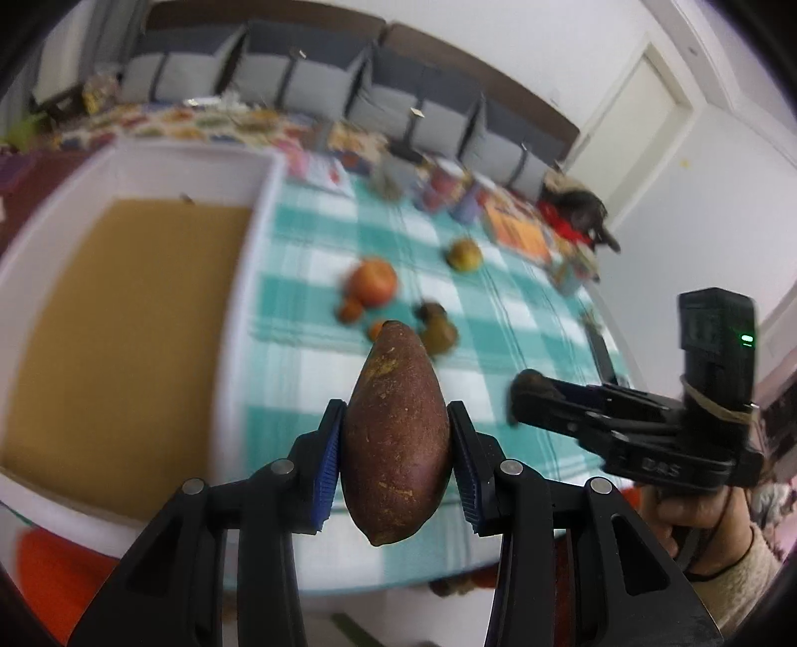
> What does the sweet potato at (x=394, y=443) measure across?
Around 37 mm.
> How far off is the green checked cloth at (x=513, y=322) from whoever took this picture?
Around 517 mm.
